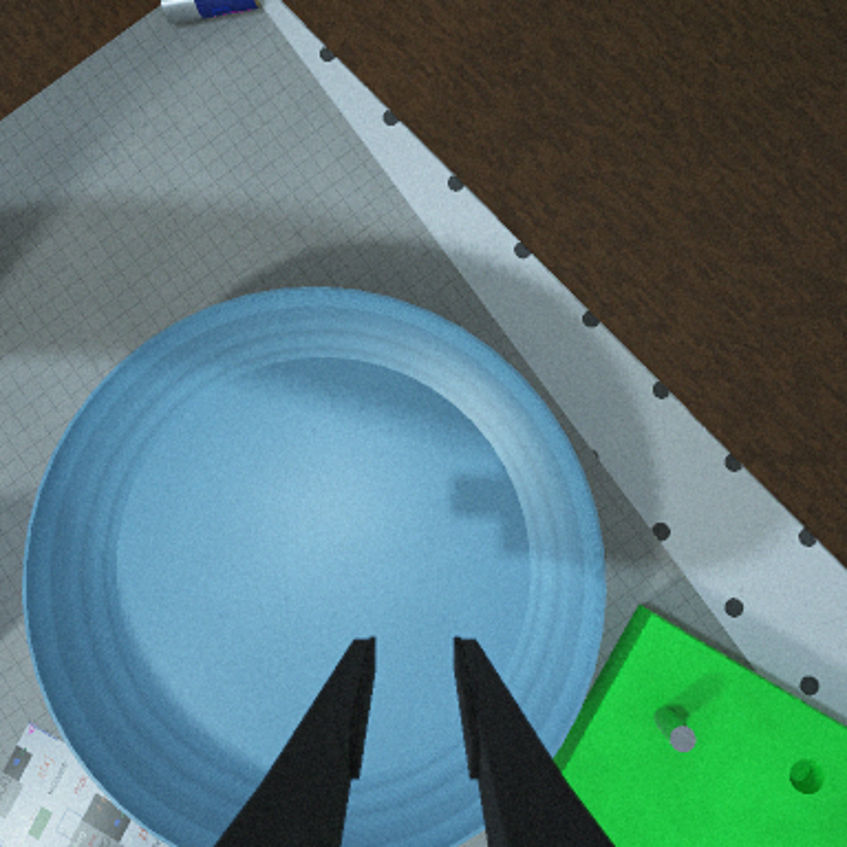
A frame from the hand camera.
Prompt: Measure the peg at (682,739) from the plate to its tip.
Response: about 17 mm

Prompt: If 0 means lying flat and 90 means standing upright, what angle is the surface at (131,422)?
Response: about 37°

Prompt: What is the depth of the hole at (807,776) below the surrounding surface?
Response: about 9 mm

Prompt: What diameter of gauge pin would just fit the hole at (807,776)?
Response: about 16 mm

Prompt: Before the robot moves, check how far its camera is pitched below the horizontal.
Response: about 86°

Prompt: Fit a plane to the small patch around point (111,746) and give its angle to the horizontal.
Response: about 44°

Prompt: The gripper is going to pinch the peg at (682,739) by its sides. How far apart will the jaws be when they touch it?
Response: about 11 mm

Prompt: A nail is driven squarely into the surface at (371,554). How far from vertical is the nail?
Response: about 0°

